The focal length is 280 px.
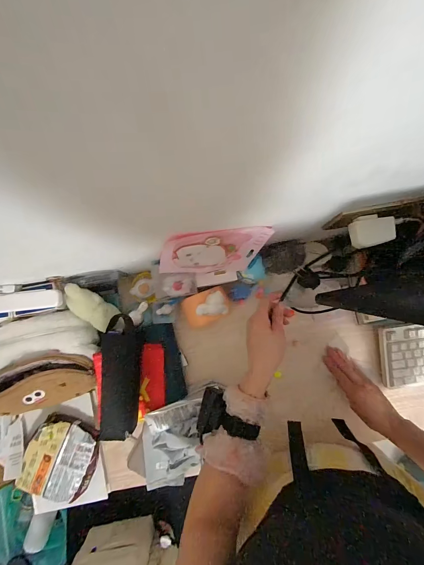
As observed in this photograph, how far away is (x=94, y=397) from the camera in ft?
1.950

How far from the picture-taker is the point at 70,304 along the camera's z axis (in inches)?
20.42

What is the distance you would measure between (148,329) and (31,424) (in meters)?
0.309

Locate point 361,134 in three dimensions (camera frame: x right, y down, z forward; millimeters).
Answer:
(370, -367, 692)

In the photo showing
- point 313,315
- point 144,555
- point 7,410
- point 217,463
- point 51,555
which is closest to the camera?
point 217,463

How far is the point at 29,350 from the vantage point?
0.519 meters

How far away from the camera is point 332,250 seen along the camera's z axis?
0.586 meters

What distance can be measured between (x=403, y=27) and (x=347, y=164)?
10.73 inches

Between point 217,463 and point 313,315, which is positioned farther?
point 313,315

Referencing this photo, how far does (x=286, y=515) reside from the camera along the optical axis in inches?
15.29

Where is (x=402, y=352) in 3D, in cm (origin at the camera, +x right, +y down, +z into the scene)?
(39.2, 14.5, 57.6)

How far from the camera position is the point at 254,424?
42.7 centimetres

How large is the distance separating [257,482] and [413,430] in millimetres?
314

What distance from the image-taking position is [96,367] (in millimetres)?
552

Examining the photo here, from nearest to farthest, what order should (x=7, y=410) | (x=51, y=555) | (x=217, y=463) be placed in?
1. (x=217, y=463)
2. (x=7, y=410)
3. (x=51, y=555)

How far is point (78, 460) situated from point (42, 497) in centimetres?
9.5

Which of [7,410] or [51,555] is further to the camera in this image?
[51,555]

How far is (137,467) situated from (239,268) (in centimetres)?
46.5

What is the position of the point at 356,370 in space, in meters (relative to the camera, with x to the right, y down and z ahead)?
(0.300, 0.184, 0.580)

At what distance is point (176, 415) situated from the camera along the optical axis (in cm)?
56.4

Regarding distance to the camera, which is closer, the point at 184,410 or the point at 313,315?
the point at 184,410

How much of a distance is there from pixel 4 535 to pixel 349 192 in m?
1.712

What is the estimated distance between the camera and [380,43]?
582 mm
